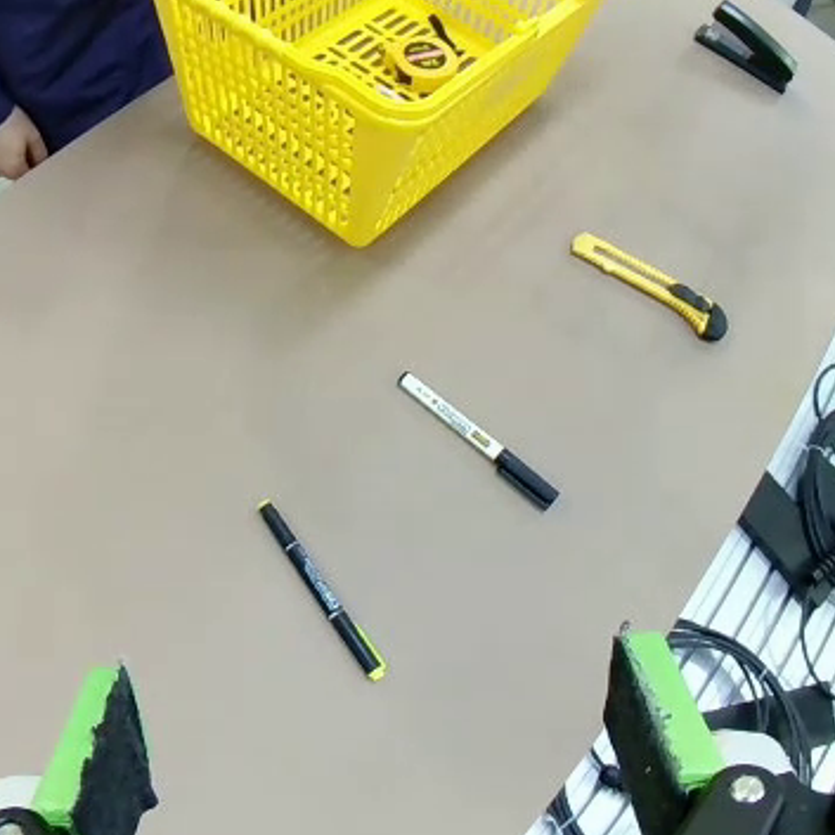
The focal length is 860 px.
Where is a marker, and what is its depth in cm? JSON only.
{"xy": [538, 490], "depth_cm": 56.9}
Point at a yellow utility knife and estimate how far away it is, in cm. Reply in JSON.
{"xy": [706, 315], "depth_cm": 64.6}
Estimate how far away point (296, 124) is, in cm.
55.0
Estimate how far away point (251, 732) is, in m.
0.490
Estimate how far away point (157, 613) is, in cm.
51.6
